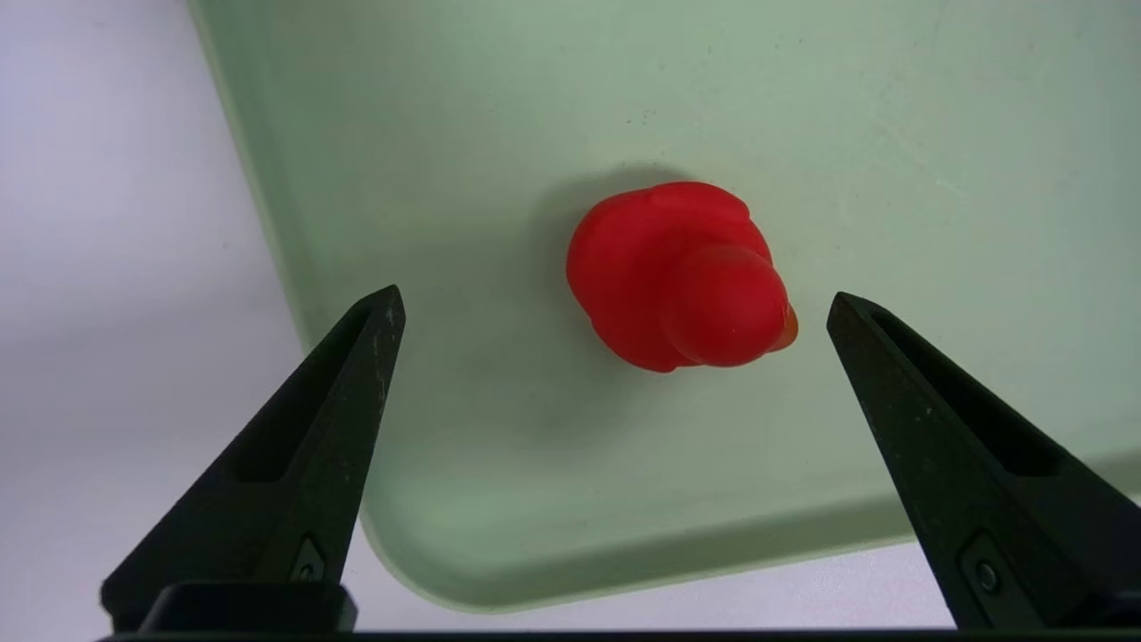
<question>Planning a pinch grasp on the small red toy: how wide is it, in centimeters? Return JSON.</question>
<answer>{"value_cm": 5}</answer>
